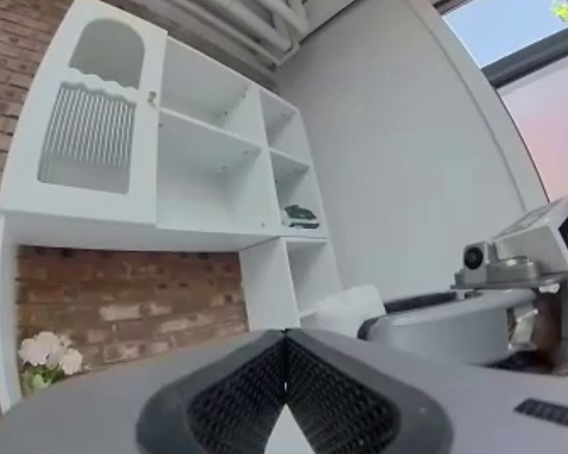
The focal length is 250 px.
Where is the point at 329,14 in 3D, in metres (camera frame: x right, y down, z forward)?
(0.308, -1.403, 1.343)

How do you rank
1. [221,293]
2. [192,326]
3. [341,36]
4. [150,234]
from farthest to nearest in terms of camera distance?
[341,36] > [221,293] > [192,326] > [150,234]

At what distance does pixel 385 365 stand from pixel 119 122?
0.67 m

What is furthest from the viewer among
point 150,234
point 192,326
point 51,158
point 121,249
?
point 192,326

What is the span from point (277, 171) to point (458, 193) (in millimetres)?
813

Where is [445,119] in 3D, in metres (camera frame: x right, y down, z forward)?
(0.763, -0.492, 1.019)

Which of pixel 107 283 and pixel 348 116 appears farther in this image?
pixel 348 116

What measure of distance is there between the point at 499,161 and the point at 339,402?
49.12 inches

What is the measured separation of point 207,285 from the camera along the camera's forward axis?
3.110 ft

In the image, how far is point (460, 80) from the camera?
37.94 inches

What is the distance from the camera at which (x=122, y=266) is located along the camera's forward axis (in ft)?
2.40

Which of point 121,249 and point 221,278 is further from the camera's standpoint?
point 221,278

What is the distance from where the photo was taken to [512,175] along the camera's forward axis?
84.1 cm

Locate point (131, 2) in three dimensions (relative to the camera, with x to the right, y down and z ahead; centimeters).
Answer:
(-83.1, -118.1, 94.1)

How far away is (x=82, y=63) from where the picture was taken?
0.45 meters

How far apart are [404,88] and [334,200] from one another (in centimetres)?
70.6

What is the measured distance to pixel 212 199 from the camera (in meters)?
0.97

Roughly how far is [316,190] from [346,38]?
3.626ft

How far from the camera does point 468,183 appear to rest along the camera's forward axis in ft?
3.15

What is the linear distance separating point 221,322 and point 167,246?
1.275 ft

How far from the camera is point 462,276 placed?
0.17 meters

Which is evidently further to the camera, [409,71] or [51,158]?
[409,71]

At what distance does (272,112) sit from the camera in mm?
1149
